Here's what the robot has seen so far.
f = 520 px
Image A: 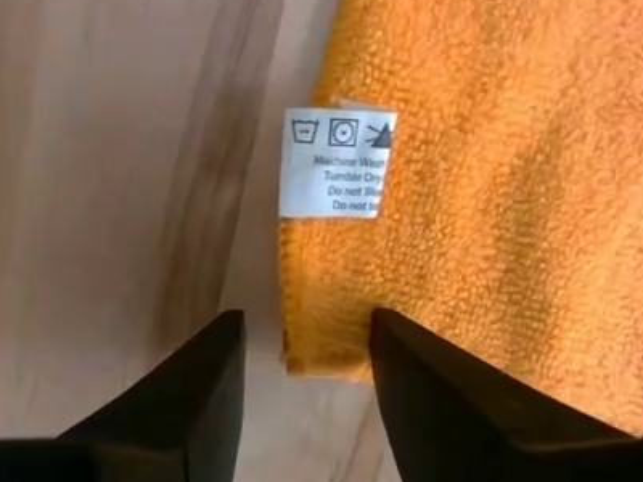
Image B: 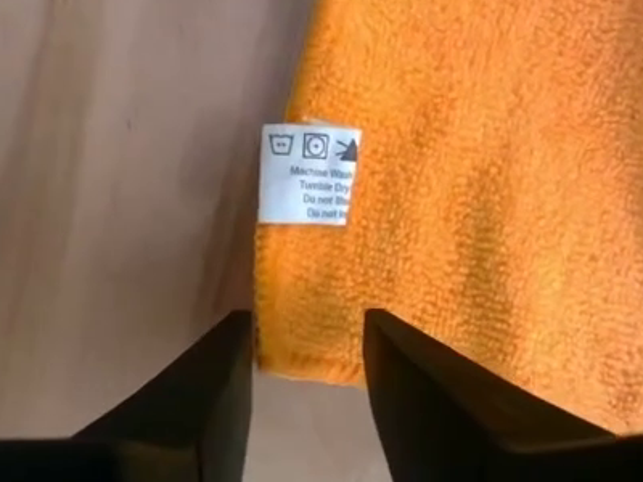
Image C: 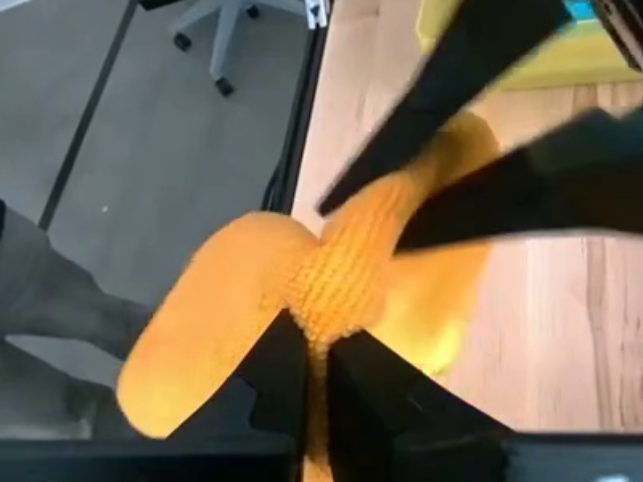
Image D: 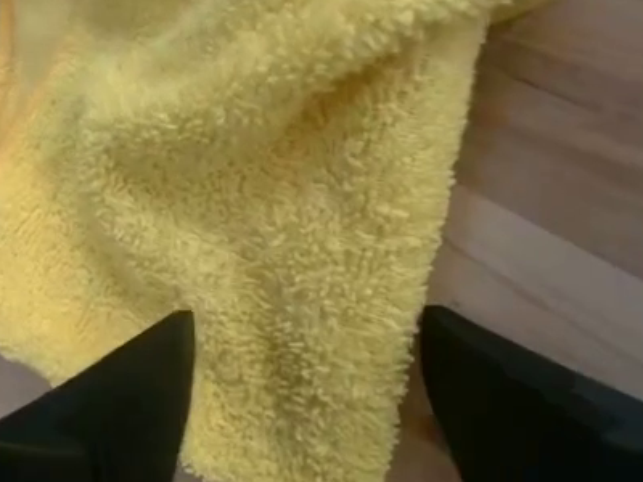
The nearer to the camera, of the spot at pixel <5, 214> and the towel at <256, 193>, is the towel at <256, 193>.
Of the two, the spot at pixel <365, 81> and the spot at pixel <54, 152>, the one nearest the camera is the spot at pixel <365, 81>.
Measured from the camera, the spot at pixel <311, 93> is 100 mm away.
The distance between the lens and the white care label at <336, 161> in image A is 100 mm.
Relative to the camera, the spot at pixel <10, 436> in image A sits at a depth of 102 mm.
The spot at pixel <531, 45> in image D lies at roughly 98 mm from the camera.
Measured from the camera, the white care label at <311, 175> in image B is 102 mm away.
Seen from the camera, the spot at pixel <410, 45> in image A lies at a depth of 103 mm.
